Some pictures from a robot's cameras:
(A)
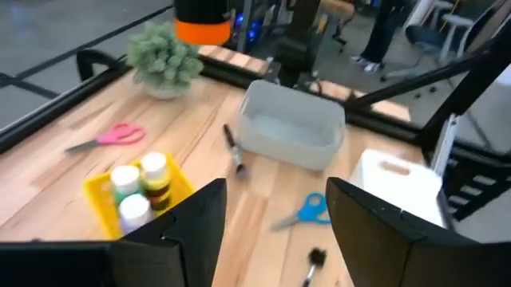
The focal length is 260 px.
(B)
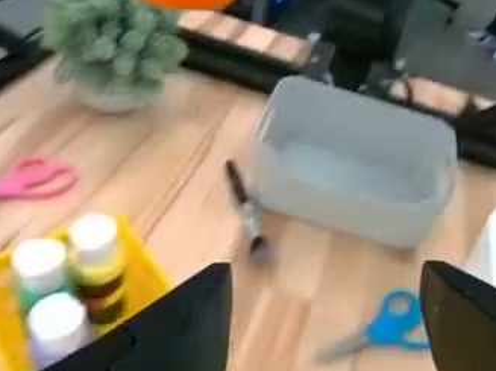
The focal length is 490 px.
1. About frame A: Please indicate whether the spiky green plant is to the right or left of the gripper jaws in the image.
left
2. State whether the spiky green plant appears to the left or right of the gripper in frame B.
left
